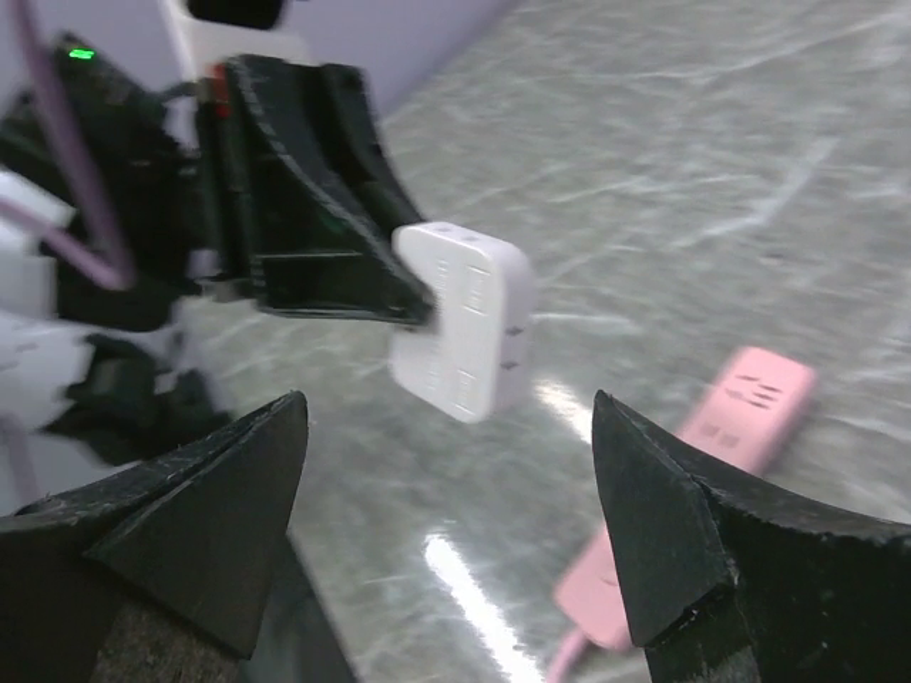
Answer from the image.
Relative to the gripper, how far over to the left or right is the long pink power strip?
178 mm right.

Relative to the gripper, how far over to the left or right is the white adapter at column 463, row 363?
4 mm right.

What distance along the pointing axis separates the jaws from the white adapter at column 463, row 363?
36 mm.

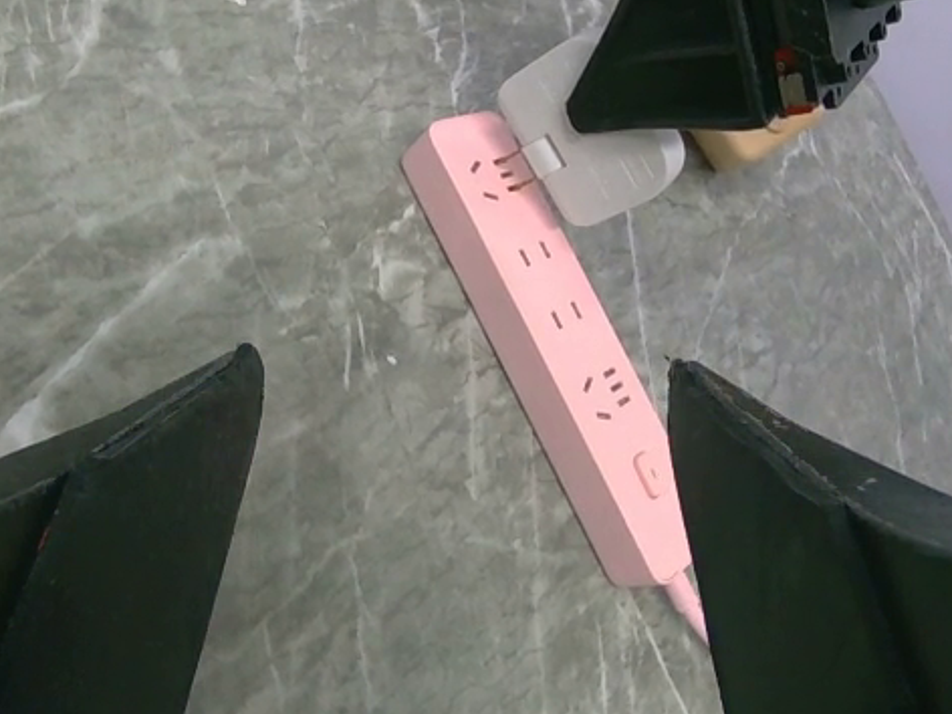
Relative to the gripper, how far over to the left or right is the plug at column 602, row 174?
44 mm right.

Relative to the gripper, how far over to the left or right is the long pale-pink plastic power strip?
26 mm right.

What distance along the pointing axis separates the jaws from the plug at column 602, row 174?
136 mm.

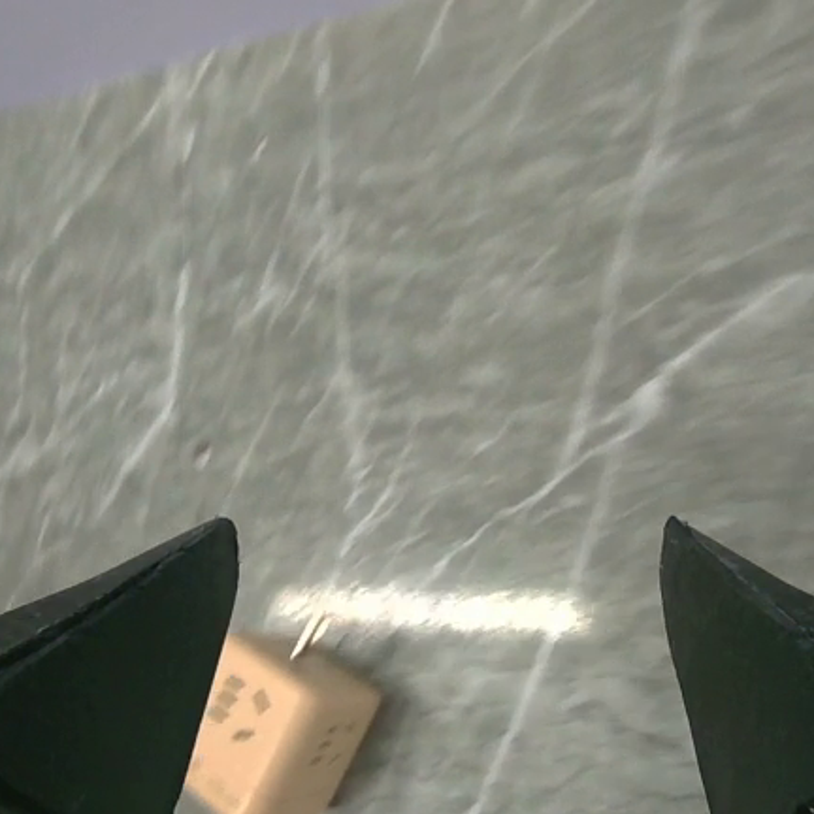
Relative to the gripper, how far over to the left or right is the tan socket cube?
62 mm left.

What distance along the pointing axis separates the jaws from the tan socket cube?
14 mm.

